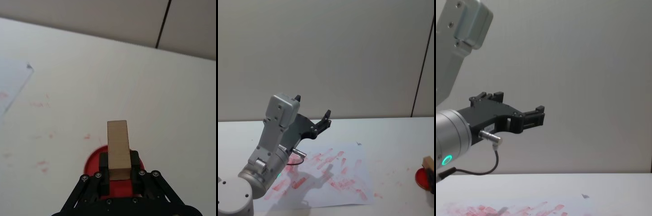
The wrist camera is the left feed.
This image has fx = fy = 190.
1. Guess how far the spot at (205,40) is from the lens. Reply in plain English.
The range from the camera to the spot at (205,40) is 33.0 cm.
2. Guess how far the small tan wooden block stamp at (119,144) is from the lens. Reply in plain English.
The range from the camera to the small tan wooden block stamp at (119,144) is 16.4 cm.
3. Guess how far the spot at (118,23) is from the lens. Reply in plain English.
The range from the camera to the spot at (118,23) is 34.7 cm.
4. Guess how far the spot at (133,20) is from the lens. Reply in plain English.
The range from the camera to the spot at (133,20) is 33.6 cm.
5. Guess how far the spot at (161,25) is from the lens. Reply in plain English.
The range from the camera to the spot at (161,25) is 33.0 cm.
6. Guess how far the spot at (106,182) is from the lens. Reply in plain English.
The range from the camera to the spot at (106,182) is 14.5 cm.
